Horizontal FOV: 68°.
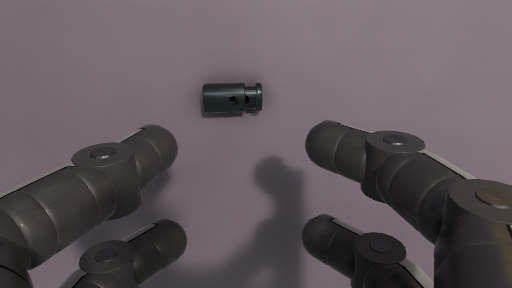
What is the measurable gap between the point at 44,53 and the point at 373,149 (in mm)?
157

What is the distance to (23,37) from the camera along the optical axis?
17.6 centimetres

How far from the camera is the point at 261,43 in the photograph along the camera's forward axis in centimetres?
18.0

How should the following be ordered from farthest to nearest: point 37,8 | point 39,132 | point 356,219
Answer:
point 356,219 → point 39,132 → point 37,8

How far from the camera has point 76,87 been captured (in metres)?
0.186

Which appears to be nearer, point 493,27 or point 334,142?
point 334,142

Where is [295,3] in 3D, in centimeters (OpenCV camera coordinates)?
(1.8, -6.4, 17.4)

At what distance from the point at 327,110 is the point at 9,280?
0.520ft

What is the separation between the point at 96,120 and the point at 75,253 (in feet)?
0.284

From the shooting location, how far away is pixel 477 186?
0.082m

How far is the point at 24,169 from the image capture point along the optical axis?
0.202 metres

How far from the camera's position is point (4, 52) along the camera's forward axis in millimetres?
178

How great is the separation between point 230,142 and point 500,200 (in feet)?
0.457

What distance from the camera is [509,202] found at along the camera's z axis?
7.5cm

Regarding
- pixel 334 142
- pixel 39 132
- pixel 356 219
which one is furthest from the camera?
pixel 356 219

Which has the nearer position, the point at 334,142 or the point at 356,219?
the point at 334,142

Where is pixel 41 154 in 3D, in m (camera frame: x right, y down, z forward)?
(-0.112, 0.005, 0.199)

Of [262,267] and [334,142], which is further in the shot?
[262,267]

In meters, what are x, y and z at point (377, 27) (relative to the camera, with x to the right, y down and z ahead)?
(0.057, -0.055, 0.179)

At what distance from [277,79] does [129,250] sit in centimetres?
10.6

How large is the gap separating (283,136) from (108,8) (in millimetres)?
103

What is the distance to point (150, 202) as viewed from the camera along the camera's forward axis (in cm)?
21.3

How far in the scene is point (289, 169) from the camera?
0.207 meters
